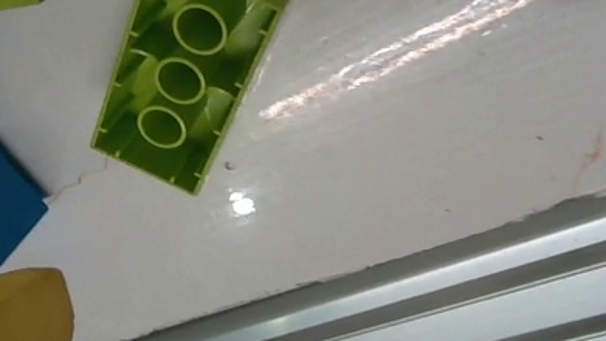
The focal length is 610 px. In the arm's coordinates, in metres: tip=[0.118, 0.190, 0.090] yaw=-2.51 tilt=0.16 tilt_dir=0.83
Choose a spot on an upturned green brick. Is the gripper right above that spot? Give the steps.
Upturned green brick: pixel (191, 58)
Going straight down, the gripper lands at: (400, 70)
Offset right in the image ≈ -0.050 m
Offset up in the image ≈ 0.008 m
Image right, in the arm's axes = (cos(yaw), sin(yaw)) = (cos(-2.51), sin(-2.51)) = (-0.807, -0.590)
Image up, in the arm's axes = (-sin(yaw), cos(yaw)) = (0.590, -0.807)
Move = offset right * image right + offset up * image up = -0.050 * (-0.807, -0.590) + 0.008 * (0.590, -0.807) = (0.045, 0.023) m
Target = tip + move = (0.118, 0.190) + (0.045, 0.023) = (0.163, 0.213) m
Distance to move = sqrt(0.045^2 + 0.023^2) = 0.051 m
Lined up (within 0.02 m)? 0.051 >= 0.02, so no
